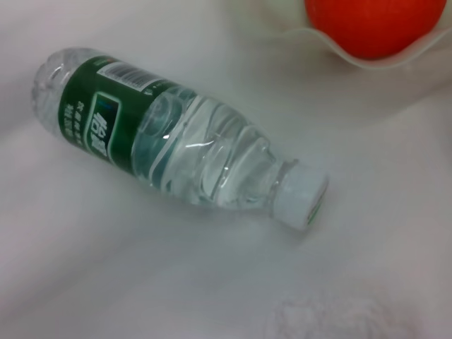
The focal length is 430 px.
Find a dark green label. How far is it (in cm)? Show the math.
Location: (134, 123)
Edge pixels: (89, 152), (129, 65)
Size in the image = √((129 - 89)² + (152 - 65)²) = 96 px
Actual size ≈ 5.5 cm
Distance from the camera = focal length × actual size / size in the image = 430 × 5.5 / 96 = 24.6 cm
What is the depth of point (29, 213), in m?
0.279
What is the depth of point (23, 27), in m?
0.354
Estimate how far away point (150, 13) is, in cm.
33.5
